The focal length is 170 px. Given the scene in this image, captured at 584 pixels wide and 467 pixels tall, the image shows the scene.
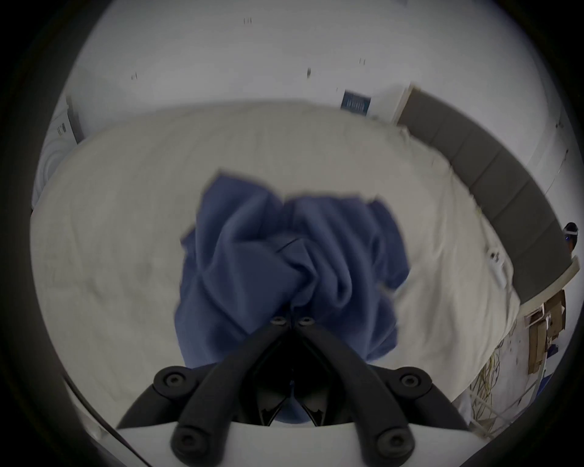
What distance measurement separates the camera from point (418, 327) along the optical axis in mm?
242

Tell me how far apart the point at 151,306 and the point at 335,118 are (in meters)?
1.041

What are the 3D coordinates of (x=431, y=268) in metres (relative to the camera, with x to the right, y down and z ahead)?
(0.328, 0.082, 0.316)

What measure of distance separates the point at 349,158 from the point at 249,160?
0.325 meters

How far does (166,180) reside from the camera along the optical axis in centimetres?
34.5

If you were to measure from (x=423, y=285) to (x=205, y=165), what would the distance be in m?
0.599

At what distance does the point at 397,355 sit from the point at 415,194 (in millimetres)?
480

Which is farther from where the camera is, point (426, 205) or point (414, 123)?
point (414, 123)

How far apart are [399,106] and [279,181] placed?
1.011 m

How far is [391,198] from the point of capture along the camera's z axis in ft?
1.405

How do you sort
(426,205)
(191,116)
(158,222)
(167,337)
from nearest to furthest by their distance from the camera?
(167,337) < (158,222) < (426,205) < (191,116)

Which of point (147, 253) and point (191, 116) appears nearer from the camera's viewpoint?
point (147, 253)

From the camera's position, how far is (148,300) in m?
0.198

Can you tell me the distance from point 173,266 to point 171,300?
59mm

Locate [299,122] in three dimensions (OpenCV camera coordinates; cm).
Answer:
(2.9, -49.3, 66.3)

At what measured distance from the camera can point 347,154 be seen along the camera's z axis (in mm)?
533

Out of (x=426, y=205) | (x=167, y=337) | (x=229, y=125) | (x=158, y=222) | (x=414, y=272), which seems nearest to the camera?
(x=167, y=337)

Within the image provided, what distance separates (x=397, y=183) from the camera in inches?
18.91

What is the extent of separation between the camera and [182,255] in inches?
9.99

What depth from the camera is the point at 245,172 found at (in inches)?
15.59

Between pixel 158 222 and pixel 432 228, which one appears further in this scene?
pixel 432 228

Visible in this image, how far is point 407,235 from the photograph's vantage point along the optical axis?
1.186 feet

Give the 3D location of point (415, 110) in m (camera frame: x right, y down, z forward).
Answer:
(0.690, -0.692, 0.632)
